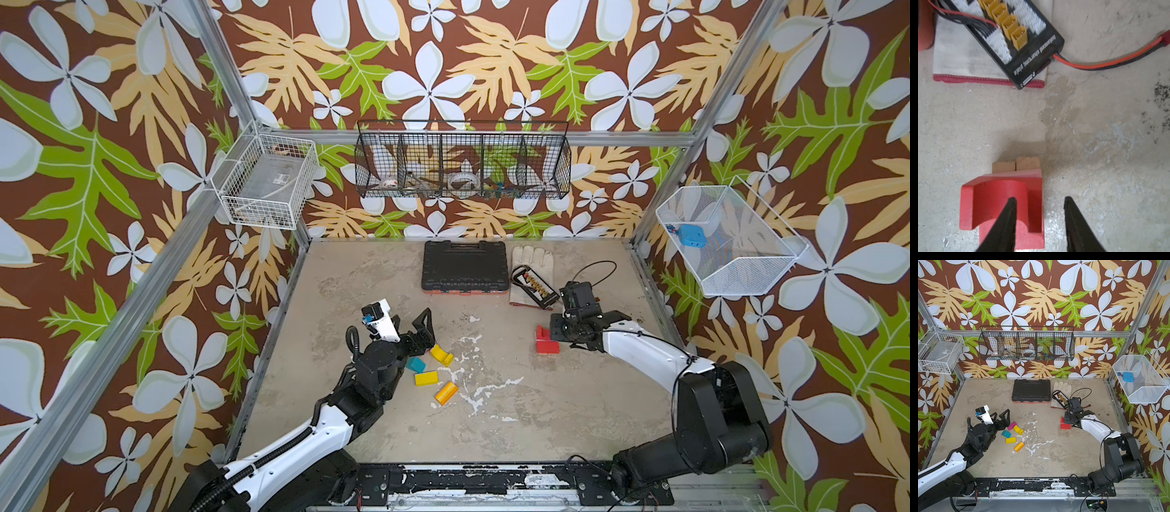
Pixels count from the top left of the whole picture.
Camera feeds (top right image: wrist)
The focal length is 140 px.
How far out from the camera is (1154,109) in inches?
6.50

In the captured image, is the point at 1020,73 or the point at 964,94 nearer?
the point at 1020,73

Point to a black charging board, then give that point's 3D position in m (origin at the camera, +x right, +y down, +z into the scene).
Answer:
[1025, 43], at (-0.019, -0.081, 0.147)

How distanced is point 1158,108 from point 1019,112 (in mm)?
158

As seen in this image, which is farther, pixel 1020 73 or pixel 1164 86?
pixel 1164 86

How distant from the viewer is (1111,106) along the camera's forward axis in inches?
6.53

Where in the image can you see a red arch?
(1001, 203)

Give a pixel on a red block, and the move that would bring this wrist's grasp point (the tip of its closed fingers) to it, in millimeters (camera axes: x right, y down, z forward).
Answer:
[1025, 238], offset (-12, 44, 33)

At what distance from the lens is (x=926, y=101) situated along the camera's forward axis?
0.169 meters

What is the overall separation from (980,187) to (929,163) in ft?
0.334

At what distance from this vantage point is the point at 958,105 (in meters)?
0.168

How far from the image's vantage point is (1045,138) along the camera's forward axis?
0.538 ft

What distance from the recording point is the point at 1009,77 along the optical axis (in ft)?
0.487

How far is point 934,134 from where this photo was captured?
0.543 ft

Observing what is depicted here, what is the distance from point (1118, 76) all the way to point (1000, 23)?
0.140 meters

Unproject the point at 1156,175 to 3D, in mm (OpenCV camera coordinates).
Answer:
(123, 50, 160)

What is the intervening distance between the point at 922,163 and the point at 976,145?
0.219ft

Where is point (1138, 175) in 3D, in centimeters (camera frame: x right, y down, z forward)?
(10.3, 5.1, 16.0)

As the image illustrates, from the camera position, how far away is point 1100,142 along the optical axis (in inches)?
6.41
